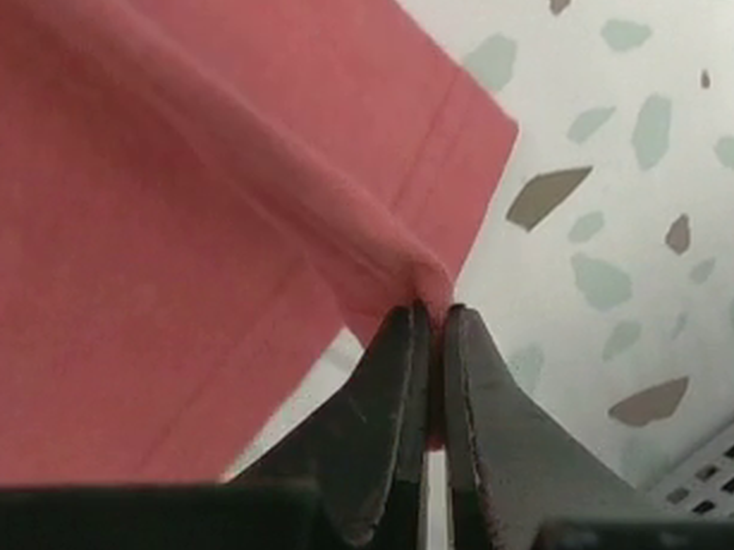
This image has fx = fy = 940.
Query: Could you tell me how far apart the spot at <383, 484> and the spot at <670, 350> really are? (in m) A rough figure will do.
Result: 0.21m
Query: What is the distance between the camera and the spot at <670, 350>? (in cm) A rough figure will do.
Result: 27cm
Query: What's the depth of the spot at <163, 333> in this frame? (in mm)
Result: 191mm
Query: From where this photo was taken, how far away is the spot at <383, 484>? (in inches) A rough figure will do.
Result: 3in
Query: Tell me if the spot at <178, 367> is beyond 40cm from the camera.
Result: no
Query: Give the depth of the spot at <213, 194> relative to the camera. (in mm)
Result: 185mm
